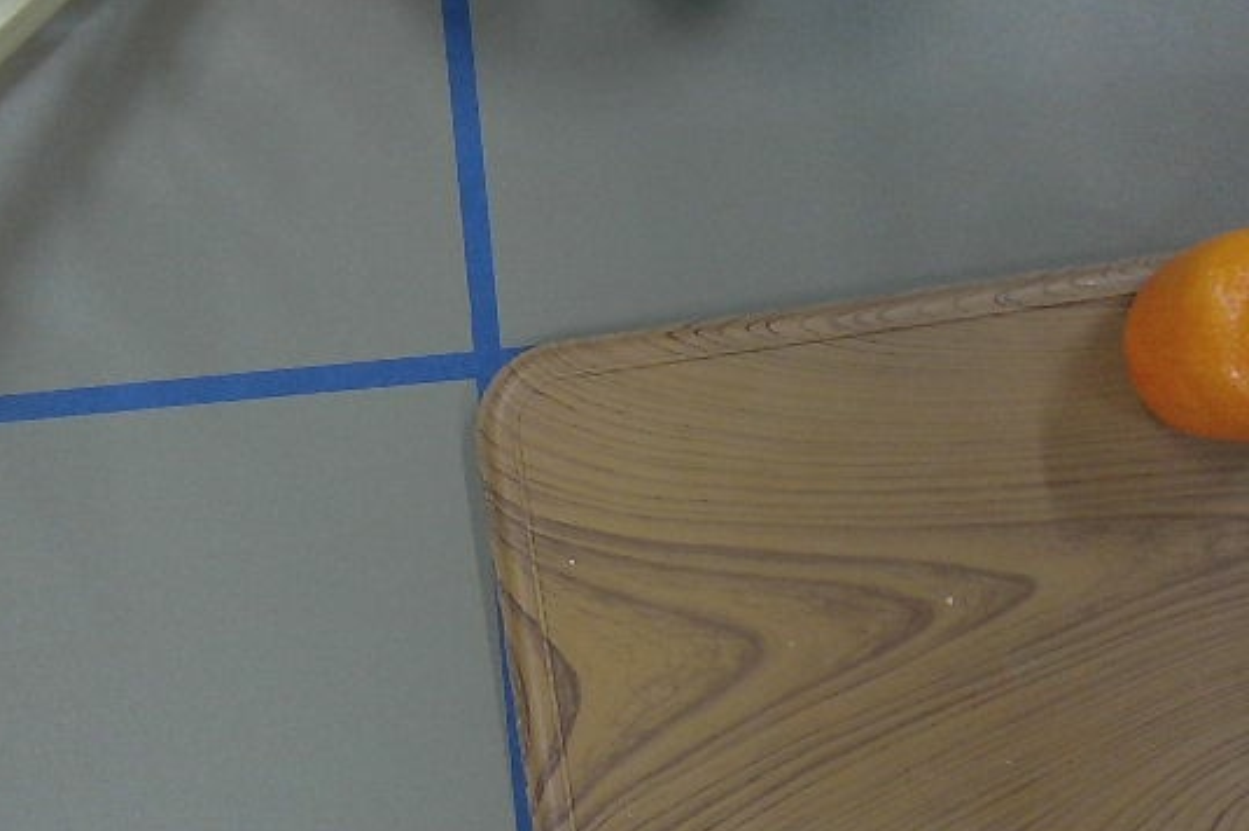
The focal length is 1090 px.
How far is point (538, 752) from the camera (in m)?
0.376
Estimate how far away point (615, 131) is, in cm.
40.2
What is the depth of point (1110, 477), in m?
0.379
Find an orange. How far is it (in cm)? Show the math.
Position in the image: (1189, 313)
Edge pixels: (1185, 253), (1185, 430)
Size in the image = 430 − 253 = 177 px
Actual size ≈ 5.8 cm
Depth = focal length × actual size / size in the image = 1090 × 5.8 / 177 = 35.7 cm
